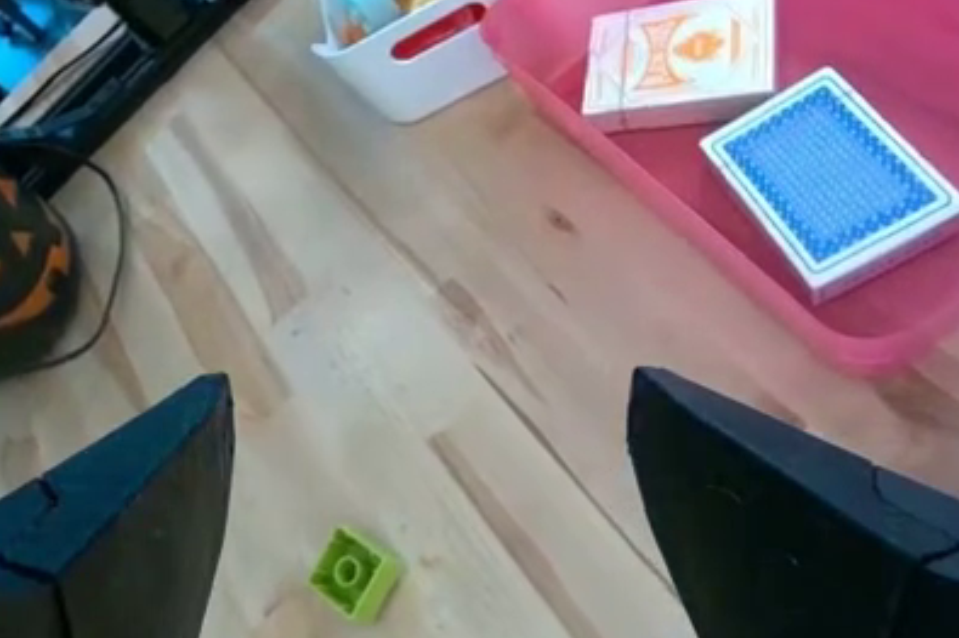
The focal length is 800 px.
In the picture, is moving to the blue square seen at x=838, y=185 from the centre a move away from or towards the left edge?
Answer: away from
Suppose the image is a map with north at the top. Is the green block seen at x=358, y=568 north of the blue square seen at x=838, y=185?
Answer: no
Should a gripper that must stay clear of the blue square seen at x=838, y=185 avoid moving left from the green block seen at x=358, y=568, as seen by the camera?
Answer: no
